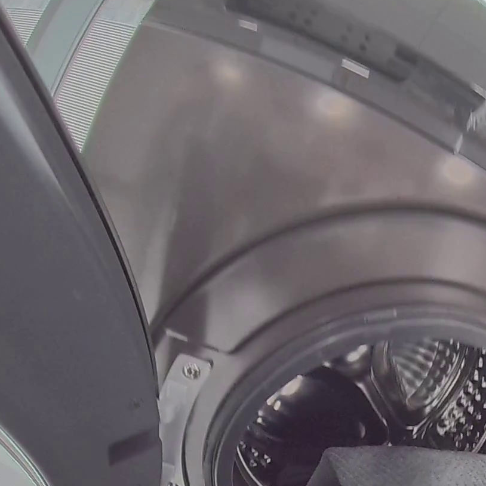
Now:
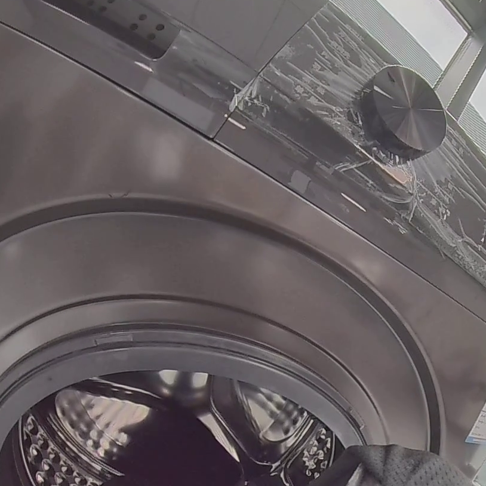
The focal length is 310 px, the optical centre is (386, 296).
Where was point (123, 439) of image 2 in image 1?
[277, 408]
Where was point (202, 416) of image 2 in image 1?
[360, 384]
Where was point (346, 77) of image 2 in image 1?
out of view
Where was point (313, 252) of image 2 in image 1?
out of view
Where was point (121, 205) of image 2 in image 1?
[383, 209]
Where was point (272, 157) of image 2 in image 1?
out of view
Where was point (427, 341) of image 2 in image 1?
out of view
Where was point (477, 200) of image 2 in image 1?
out of view
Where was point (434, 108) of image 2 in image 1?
out of view
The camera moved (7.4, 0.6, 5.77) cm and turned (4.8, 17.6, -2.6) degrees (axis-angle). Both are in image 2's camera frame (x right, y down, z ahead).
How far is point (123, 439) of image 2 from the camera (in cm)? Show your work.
In image 1: (277, 408)
Lens distortion: too large to triangulate
Depth ≈ 36.5 cm
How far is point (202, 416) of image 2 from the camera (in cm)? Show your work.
In image 1: (360, 384)
Lens distortion: too large to triangulate
Depth ≈ 42.2 cm
